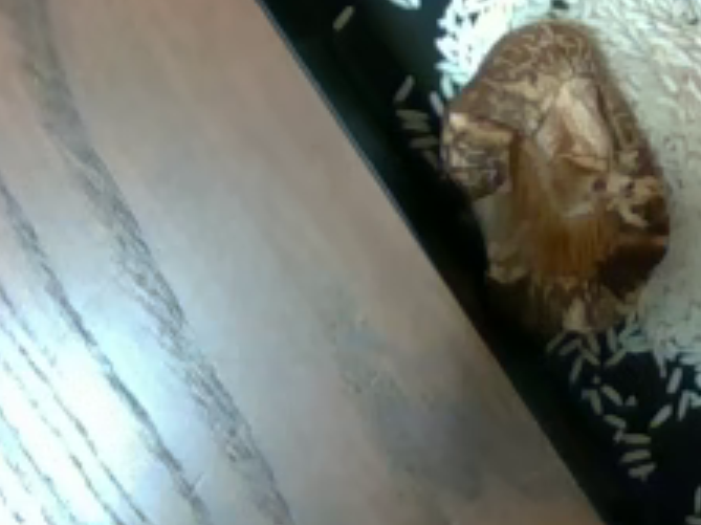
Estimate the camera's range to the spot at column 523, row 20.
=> 224 mm.
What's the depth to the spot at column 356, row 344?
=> 236 mm.
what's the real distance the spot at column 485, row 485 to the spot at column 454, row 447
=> 12 mm.
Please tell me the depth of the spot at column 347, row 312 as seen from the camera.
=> 235 mm.
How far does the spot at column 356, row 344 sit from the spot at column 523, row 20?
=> 82 mm.
